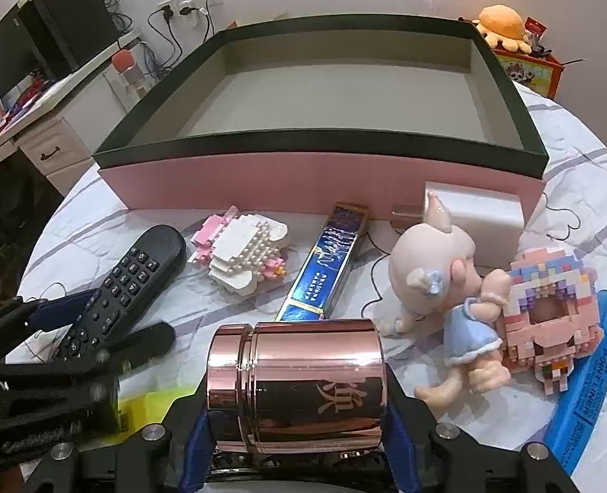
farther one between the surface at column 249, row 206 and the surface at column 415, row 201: the surface at column 249, row 206
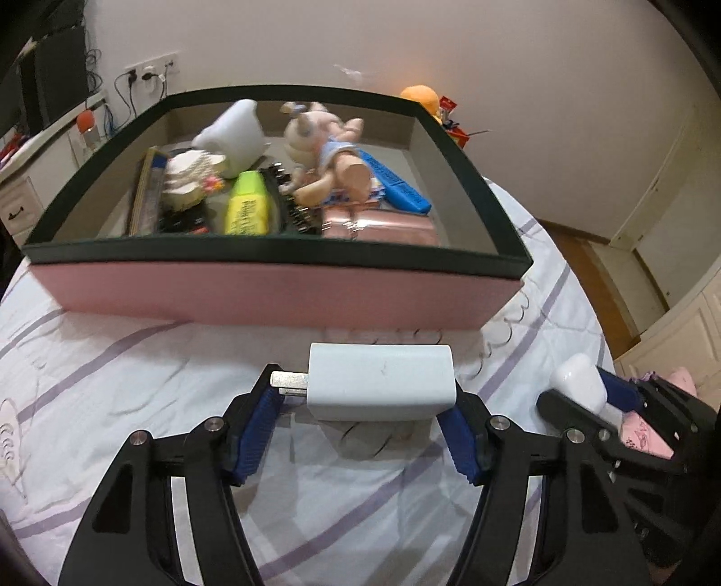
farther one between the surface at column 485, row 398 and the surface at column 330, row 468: the surface at column 485, row 398
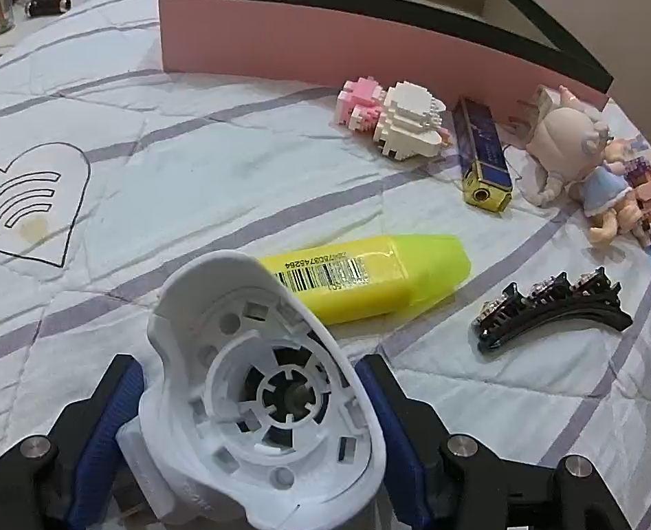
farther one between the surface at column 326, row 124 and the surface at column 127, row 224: the surface at column 326, row 124
